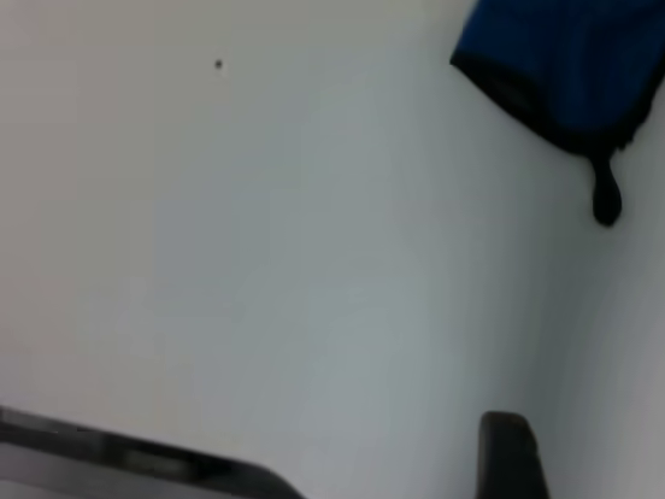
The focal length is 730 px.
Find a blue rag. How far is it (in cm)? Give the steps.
Location: (571, 47)
Edge pixels: (467, 23), (652, 98)
Span in the image = √((652 - 467)² + (98 - 23)²) = 200 px
Actual span ≈ 10.3 cm
Depth = focal length · actual span / span in the image = 730 · 10.3 / 200 = 37.6 cm
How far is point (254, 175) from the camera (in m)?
0.411
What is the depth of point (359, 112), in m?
0.398
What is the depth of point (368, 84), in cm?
39.4
